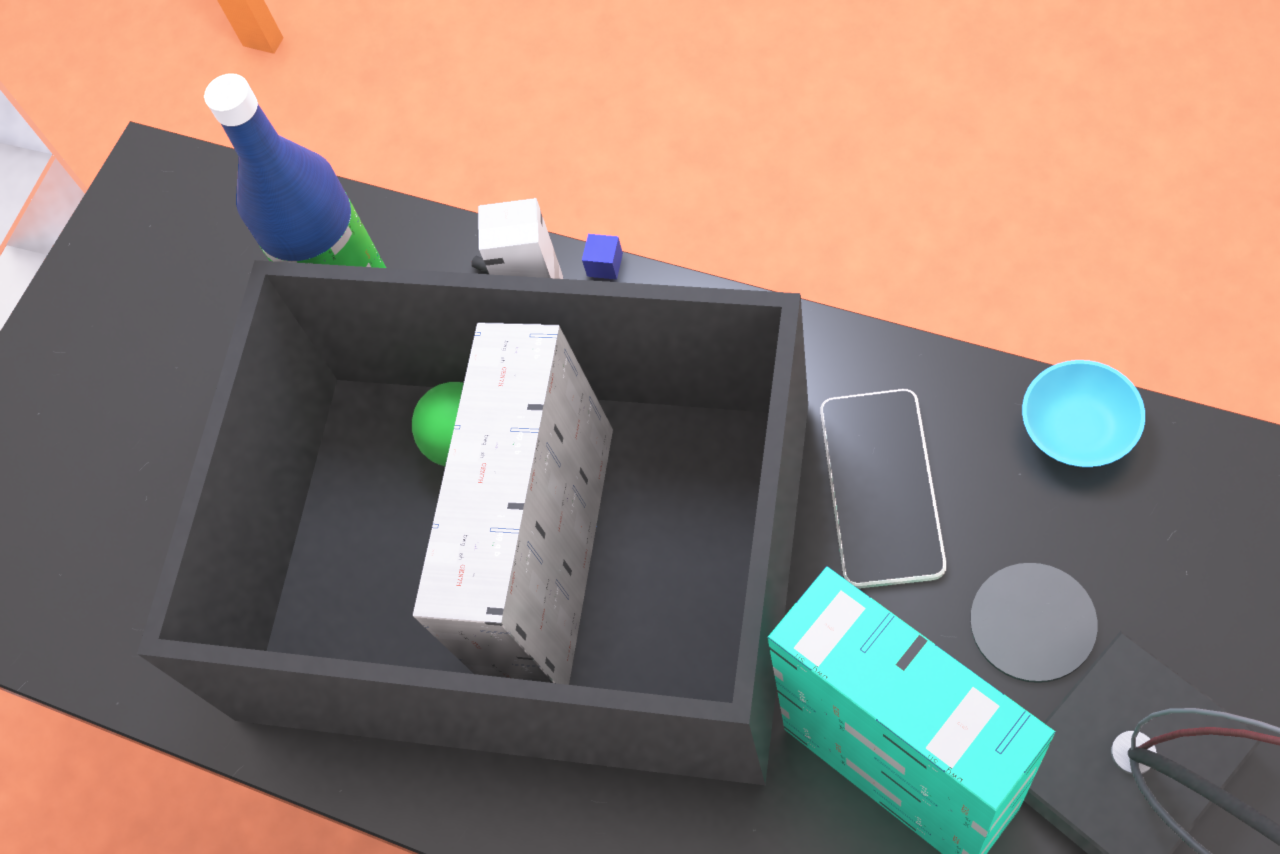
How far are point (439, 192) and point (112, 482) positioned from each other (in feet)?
3.588

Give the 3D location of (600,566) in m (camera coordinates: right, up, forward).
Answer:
(-0.030, -0.106, 1.131)

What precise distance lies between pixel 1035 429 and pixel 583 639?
0.373 metres

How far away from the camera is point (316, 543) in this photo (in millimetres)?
1171

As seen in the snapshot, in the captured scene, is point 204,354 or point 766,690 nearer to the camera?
point 766,690

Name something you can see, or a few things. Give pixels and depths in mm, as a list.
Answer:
- box [903, 718]: 838 mm
- block [602, 256]: 1224 mm

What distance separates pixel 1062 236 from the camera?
2.060 meters

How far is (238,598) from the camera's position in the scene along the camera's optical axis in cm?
108.3

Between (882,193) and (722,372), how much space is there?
109.1 centimetres

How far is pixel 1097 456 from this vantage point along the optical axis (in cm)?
111.0

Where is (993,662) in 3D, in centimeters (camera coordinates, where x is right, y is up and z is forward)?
(25.1, -16.7, 105.9)

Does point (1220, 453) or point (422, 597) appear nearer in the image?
point (422, 597)

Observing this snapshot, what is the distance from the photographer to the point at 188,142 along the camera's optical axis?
1.369 meters

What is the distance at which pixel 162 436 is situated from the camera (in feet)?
4.055

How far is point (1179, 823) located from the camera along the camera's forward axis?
96.7 centimetres

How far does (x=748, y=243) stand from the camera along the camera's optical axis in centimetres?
212.3

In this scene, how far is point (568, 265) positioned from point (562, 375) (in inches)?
9.29
